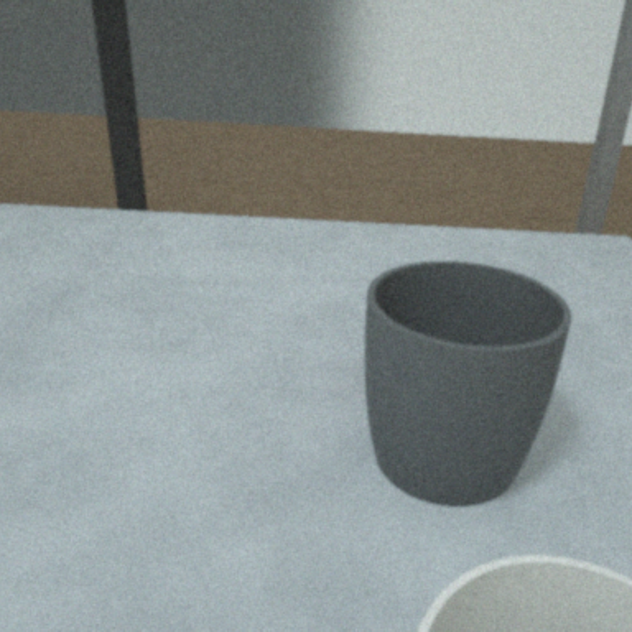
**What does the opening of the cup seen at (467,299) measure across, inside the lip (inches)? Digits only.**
3.1

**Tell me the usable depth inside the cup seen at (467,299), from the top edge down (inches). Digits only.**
3.2

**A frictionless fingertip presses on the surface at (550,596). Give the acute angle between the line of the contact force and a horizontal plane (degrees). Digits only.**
1

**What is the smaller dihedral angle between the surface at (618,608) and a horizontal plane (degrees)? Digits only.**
89

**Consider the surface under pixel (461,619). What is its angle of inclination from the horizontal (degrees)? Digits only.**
89

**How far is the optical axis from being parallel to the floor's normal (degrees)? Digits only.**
63

